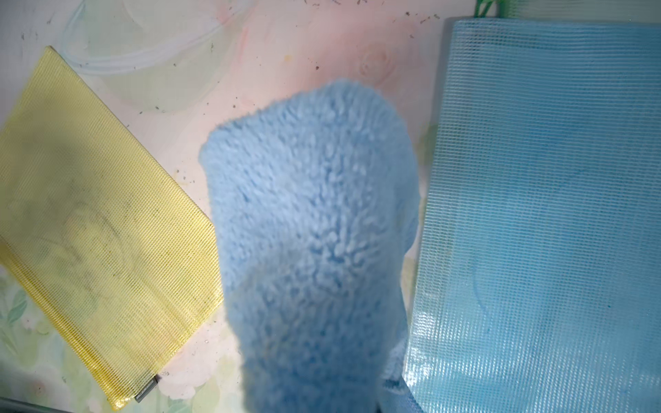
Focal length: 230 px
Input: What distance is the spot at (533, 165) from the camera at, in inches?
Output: 8.3 inches
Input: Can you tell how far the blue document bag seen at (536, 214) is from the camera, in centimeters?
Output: 21.2 centimeters
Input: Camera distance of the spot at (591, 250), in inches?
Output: 8.1 inches
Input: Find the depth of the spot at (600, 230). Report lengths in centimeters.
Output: 20.5 centimeters
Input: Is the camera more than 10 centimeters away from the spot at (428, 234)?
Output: yep
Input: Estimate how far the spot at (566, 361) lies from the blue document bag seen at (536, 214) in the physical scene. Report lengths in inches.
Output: 5.2 inches
